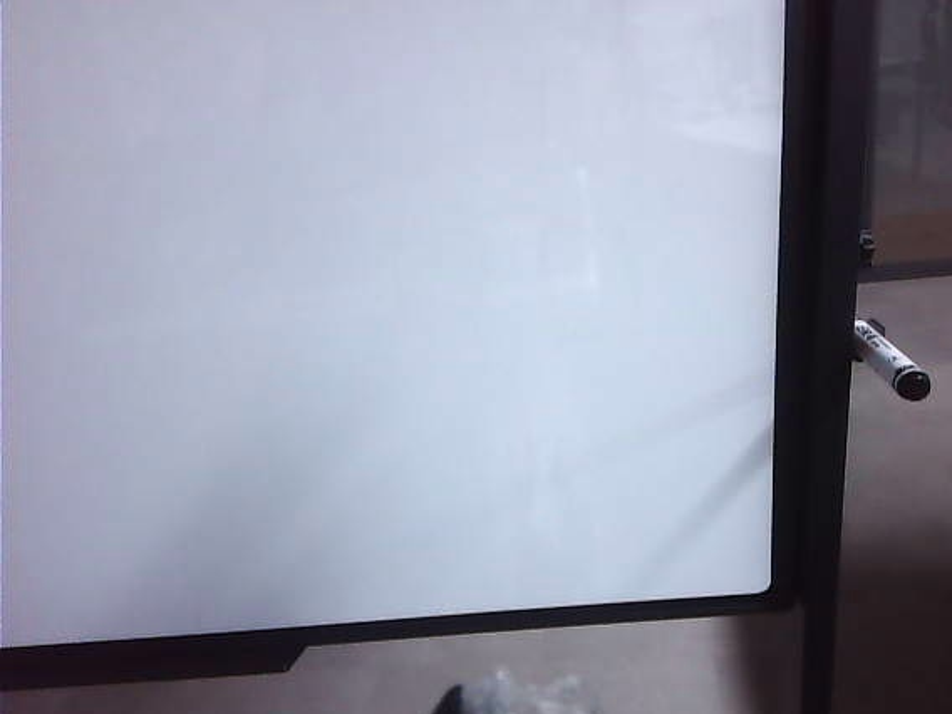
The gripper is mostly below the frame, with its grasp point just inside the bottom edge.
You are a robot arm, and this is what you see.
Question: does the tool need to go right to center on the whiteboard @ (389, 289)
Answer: No

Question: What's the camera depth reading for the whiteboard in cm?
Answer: 42.1 centimetres

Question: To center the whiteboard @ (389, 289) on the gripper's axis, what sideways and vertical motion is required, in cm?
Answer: Left by 8.4 centimetres and down by 8.6 centimetres

